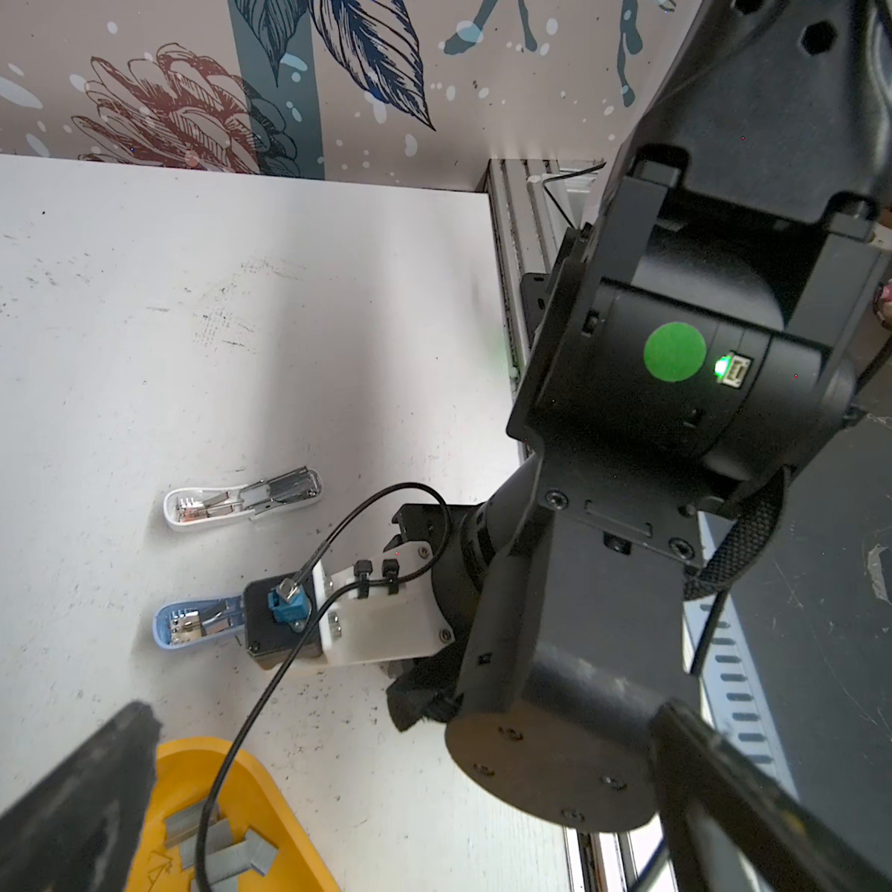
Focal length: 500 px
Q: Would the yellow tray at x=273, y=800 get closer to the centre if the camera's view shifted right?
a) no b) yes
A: a) no
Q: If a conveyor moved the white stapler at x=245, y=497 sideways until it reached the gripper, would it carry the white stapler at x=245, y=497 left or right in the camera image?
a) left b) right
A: b) right
